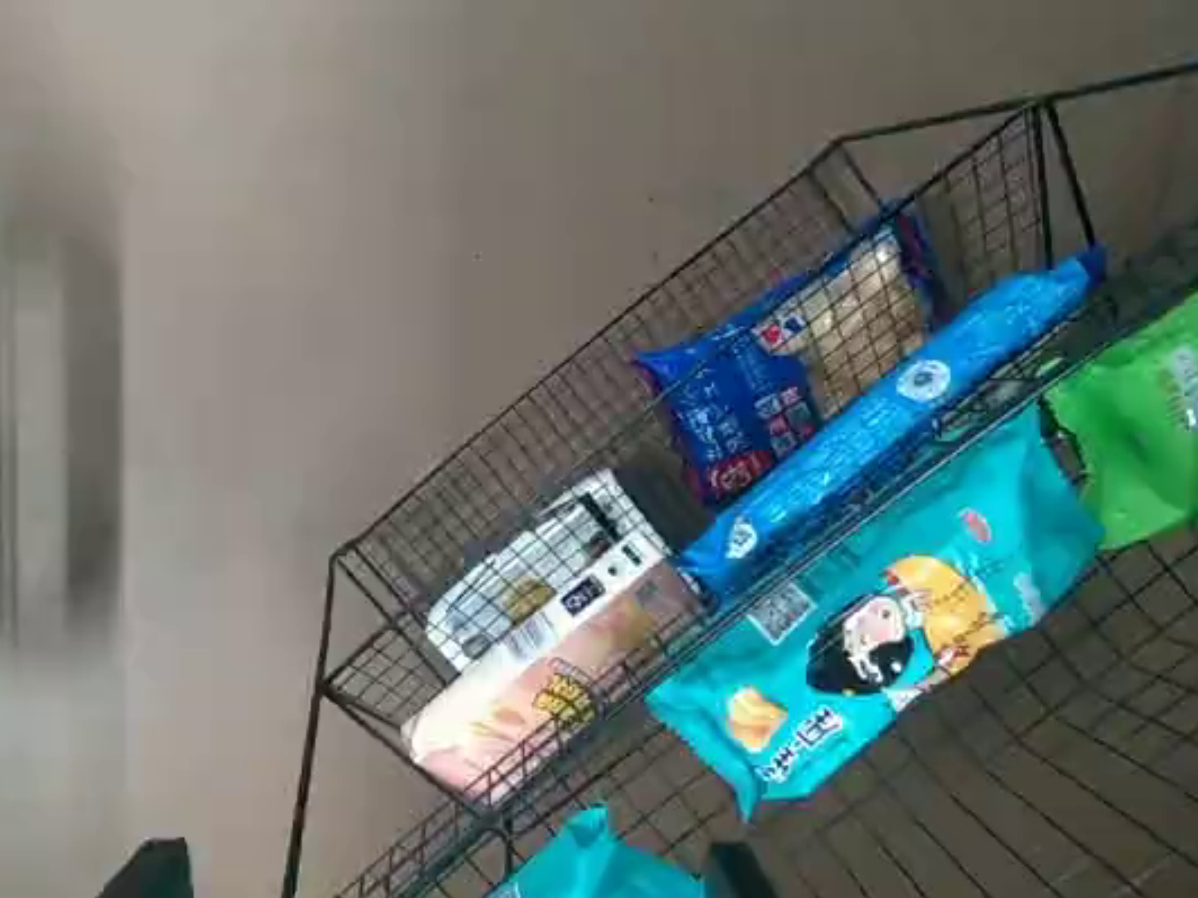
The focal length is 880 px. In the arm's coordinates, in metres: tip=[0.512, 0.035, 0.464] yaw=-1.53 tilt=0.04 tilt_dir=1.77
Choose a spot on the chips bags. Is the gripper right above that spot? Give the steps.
Chips bags: pixel (883, 642)
Going straight down, the gripper lands at: (514, 551)
Gap right in the image: about 0.103 m
Gap up in the image: about 0.020 m (as if seen from straight overhead; perspective puts the point's pixel below the landing spot)
Image right, in the arm's axes = (cos(yaw), sin(yaw)) = (cos(-1.53), sin(-1.53)) = (0.041, -0.999)
Image up, in the arm's axes = (-sin(yaw), cos(yaw)) = (0.999, 0.041)
Move = gap right * image right + gap up * image up = 0.103 * (0.041, -0.999) + 0.020 * (0.999, 0.041) = (0.024, -0.102) m
Goal = tip + move = (0.512, 0.035) + (0.024, -0.102) = (0.536, -0.067) m
Distance to move = sqrt(0.024^2 + (-0.102)^2) = 0.105 m
Lined up (within 0.02 m)? 0.105 >= 0.02, so no
